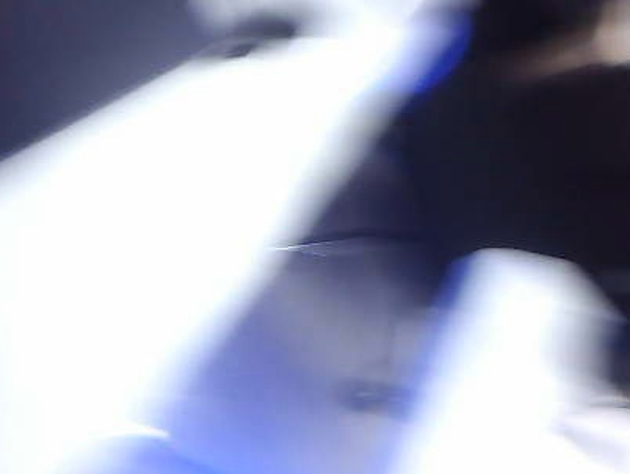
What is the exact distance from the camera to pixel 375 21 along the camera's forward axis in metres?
0.475

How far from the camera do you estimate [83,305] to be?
247 mm

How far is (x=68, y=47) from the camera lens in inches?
7.93

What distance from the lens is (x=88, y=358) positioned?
24.3cm

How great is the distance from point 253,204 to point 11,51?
16.0 centimetres

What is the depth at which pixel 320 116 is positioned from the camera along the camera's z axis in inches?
15.83

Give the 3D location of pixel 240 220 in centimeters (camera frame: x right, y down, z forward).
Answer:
(-3.4, -0.8, 32.6)

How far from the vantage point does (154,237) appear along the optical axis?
11.11 inches

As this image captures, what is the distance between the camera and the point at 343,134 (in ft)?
1.355

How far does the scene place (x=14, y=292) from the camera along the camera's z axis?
229 mm

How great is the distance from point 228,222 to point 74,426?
0.387 feet

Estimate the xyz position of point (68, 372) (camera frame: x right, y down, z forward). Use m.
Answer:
(-0.083, 0.045, 0.235)

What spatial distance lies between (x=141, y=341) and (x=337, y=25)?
10.20 inches

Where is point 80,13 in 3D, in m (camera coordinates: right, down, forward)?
(-0.070, -0.066, 0.208)

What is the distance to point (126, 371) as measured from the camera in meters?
0.255

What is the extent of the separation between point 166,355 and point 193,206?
6.7cm
